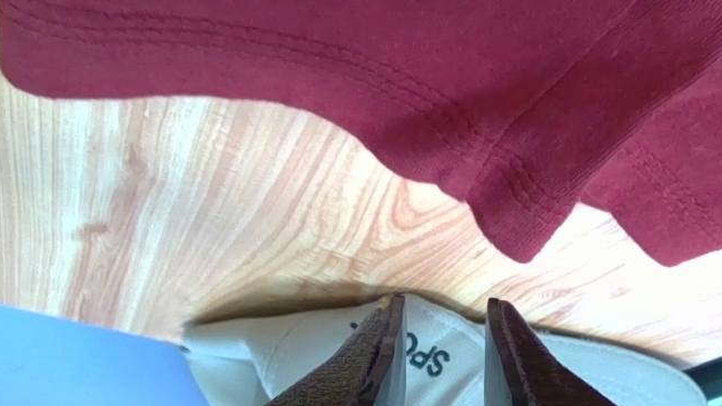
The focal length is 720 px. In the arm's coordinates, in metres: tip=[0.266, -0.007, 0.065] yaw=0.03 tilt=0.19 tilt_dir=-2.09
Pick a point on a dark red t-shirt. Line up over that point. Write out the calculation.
Dark red t-shirt: at (684, 20)
Where the gripper would land: (460, 191)
Error right in the image ≈ 0.037 m
Error up in the image ≈ 0.047 m
Image right, in the arm's axes = (cos(yaw), sin(yaw)) = (cos(0.03), sin(0.03)) = (1.000, 0.030)
Image up, in the arm's axes = (-sin(yaw), cos(yaw)) = (-0.030, 1.000)
Move = error right · image right + error up · image up = 0.037 · (1.000, 0.030) + 0.047 · (-0.030, 1.000) = (0.036, 0.048) m
Target = tip + move = (0.266, -0.007) + (0.036, 0.048) = (0.302, 0.041) m
Distance to move = √(0.036² + 0.048²) = 0.060 m
Already lined up (within 0.02 m)? 0.060 ≥ 0.02, so no
